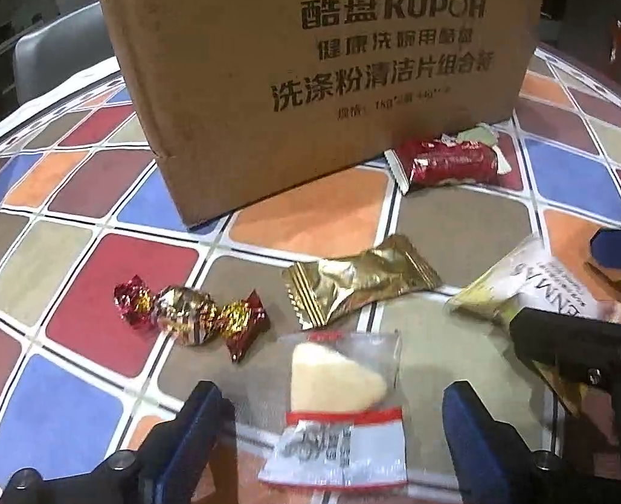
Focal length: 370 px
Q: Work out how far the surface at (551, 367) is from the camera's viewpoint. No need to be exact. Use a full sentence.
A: The distance from the camera to the surface at (551, 367) is 9cm.
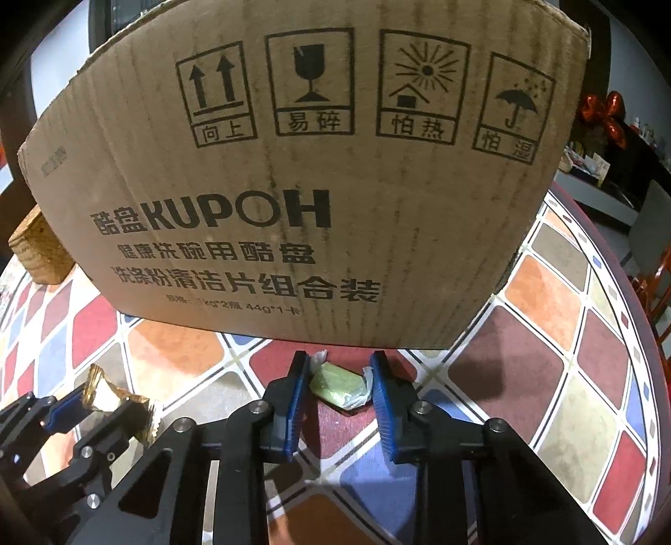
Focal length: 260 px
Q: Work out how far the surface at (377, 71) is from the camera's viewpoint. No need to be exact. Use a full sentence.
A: The distance from the camera to the surface at (377, 71) is 3cm.
